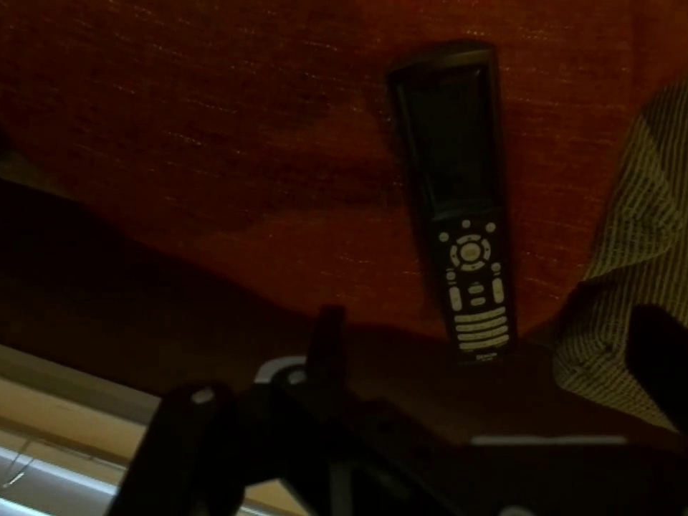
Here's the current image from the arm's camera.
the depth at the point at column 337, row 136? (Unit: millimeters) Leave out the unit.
344
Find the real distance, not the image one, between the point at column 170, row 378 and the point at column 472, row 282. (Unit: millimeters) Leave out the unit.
392
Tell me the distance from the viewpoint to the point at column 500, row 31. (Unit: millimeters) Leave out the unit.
330
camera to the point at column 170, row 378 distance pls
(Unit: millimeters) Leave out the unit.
594
